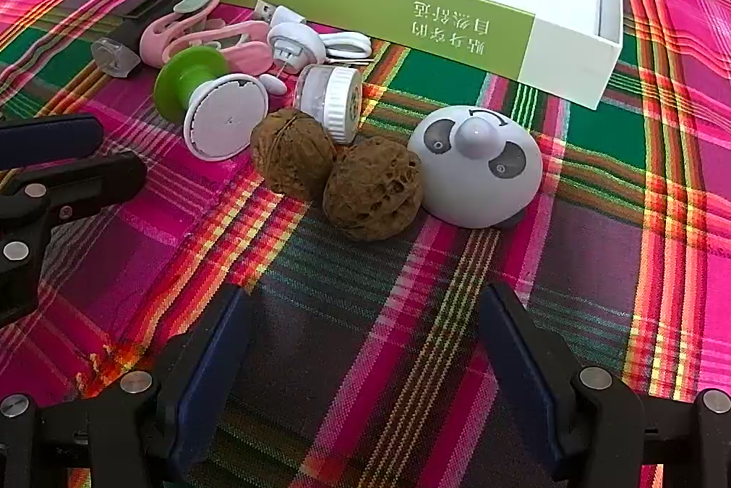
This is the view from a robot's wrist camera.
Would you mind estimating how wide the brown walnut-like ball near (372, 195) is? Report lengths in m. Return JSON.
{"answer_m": 0.027}
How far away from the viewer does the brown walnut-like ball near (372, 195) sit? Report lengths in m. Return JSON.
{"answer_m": 0.120}
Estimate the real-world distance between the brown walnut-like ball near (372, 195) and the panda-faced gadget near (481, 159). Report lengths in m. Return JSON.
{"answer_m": 0.037}
